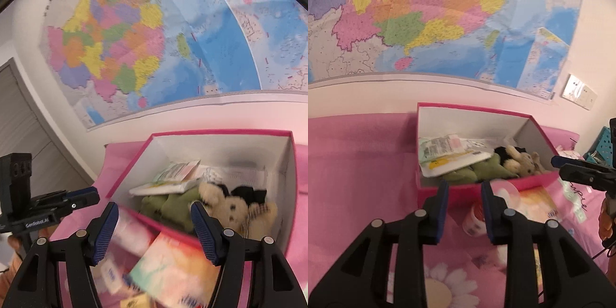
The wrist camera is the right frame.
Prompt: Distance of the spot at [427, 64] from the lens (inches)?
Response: It's about 10.1 inches away.

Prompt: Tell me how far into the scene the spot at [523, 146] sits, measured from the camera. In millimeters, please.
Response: 374 millimeters, roughly.

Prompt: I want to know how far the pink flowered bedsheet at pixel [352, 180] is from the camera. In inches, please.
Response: It's about 9.0 inches away.

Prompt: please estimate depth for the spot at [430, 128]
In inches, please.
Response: About 12.2 inches from the camera.

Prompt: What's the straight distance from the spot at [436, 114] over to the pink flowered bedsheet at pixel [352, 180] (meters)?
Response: My estimate is 0.220 meters.

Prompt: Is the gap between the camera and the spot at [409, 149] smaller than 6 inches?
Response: no

